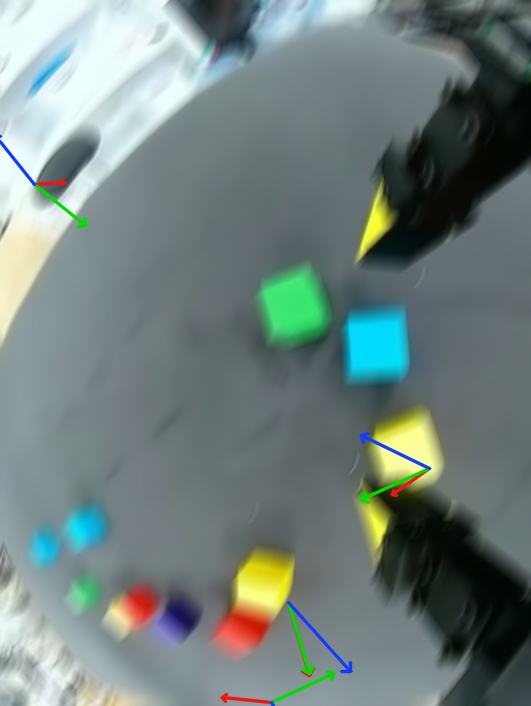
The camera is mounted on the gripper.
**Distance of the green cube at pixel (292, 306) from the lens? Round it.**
16 cm from the camera.

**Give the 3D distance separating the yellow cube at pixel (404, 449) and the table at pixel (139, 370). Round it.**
Straight line: 20 cm.

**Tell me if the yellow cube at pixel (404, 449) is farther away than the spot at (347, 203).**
No.

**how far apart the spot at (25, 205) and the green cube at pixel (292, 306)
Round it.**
164 cm or so.

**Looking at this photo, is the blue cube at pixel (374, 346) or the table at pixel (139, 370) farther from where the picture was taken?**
The table, I'd say.

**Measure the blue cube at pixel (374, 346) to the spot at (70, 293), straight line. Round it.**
That's roughly 31 cm.

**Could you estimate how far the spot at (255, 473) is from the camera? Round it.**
Around 19 cm.

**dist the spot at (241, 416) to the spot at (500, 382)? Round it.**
I'd say 17 cm.

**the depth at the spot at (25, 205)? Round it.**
Depth: 101 cm.

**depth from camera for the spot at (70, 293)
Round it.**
Around 28 cm.

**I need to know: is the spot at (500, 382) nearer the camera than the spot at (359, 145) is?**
Yes.

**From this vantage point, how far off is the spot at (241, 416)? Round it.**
About 20 cm.

